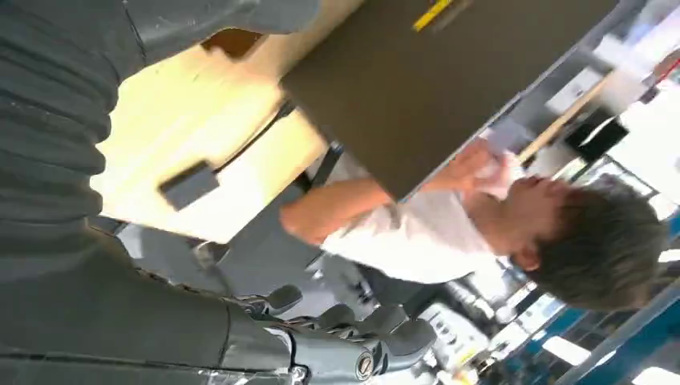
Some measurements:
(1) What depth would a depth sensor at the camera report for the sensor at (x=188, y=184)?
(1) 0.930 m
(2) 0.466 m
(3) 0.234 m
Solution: 2
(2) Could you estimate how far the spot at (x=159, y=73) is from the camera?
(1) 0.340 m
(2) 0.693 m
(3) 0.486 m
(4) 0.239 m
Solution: 1
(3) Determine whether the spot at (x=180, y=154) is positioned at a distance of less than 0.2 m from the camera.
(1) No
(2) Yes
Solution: 1
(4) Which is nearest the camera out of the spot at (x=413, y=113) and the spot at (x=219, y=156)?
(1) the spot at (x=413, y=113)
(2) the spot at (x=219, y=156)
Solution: 1
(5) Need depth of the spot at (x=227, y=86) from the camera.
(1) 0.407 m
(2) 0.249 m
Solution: 1
